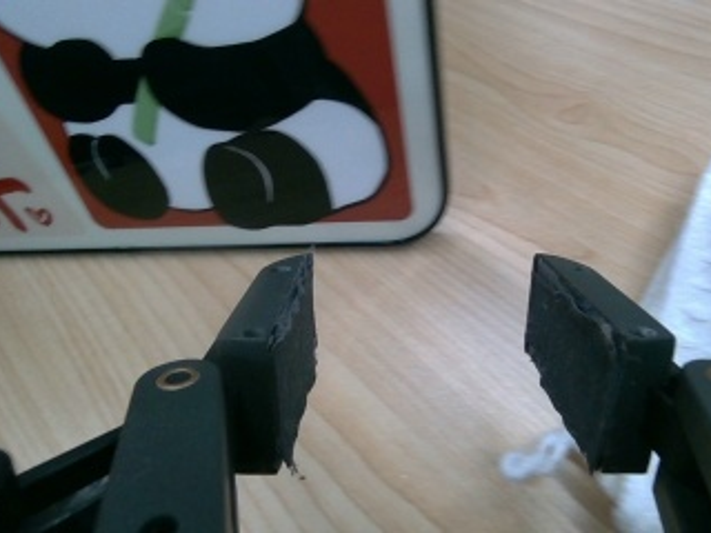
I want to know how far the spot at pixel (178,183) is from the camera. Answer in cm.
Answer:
About 19.7 cm.
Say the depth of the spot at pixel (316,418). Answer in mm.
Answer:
About 176 mm.
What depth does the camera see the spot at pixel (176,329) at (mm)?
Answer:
About 210 mm.
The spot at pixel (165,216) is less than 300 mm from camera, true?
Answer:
Yes.
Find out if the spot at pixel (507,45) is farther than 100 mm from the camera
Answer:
Yes.
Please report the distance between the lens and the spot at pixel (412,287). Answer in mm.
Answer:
About 192 mm.
